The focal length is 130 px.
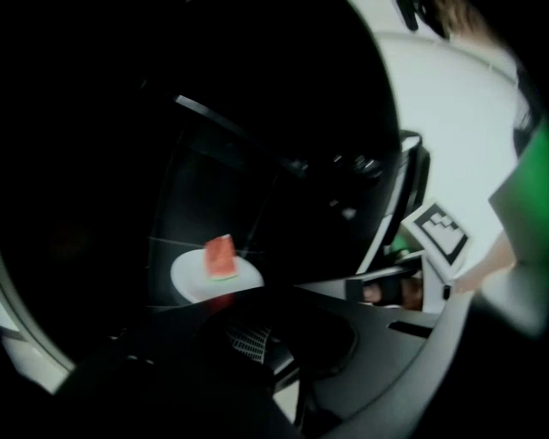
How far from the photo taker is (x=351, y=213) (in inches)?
9.32

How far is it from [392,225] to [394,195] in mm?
54

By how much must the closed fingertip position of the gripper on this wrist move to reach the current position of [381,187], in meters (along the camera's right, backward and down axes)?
(0.190, -0.089, -0.116)

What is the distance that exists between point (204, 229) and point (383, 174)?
44.4 cm

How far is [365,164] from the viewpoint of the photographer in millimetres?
206

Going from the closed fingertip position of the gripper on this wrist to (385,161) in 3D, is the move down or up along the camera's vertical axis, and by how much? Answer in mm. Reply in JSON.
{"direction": "up", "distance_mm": 167}

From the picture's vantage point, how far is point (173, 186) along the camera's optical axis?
0.824ft

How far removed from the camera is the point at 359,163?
21.0 centimetres

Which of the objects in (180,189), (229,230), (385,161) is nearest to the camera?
(385,161)

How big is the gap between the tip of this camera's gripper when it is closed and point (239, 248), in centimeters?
35.3

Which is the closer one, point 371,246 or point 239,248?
point 371,246

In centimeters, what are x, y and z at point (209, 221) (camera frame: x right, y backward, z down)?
(-18.4, -34.2, 0.3)

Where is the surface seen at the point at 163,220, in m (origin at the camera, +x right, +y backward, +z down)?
(-0.272, -0.259, 0.001)

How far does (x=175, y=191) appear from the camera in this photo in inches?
10.14

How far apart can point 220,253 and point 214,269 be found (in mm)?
33

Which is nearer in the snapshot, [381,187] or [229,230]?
[381,187]

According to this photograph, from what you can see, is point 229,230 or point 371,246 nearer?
point 371,246

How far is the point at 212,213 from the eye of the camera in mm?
338

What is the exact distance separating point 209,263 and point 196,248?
0.14 meters

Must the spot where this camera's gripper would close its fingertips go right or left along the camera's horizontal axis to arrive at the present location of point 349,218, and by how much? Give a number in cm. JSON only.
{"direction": "right", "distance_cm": 14.0}

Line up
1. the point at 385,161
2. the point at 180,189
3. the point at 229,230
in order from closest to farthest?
1. the point at 385,161
2. the point at 180,189
3. the point at 229,230

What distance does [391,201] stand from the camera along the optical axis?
18.6 cm

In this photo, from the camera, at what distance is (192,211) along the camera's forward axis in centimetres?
30.3

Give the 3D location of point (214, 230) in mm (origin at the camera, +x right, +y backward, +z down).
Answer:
(-177, -359, 28)

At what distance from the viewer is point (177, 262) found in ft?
0.63

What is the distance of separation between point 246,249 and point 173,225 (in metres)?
0.25
